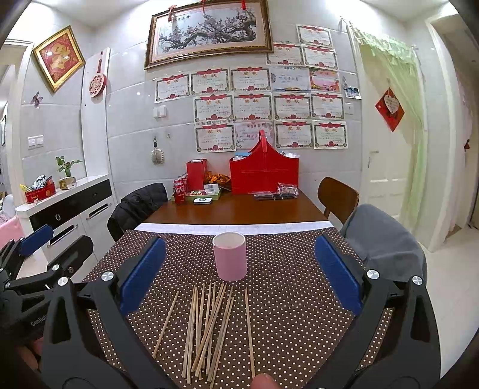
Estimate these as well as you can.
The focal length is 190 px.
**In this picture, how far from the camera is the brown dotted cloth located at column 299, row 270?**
0.444m

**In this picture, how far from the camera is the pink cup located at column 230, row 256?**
0.408m

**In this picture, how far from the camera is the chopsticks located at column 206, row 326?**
0.287m

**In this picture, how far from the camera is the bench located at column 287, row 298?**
0.355m

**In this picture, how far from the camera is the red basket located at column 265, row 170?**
1.072m

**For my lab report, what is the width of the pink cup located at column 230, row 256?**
0.077m

